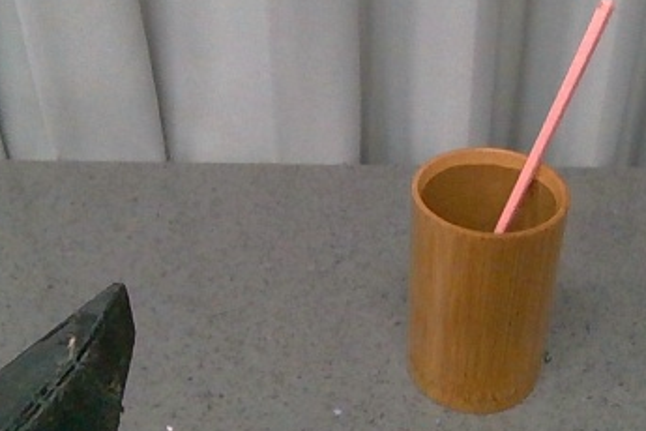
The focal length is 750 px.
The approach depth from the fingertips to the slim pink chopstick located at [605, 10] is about 30.1 centimetres.
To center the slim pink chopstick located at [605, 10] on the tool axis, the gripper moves 12.0 centimetres right and 7.1 centimetres down.
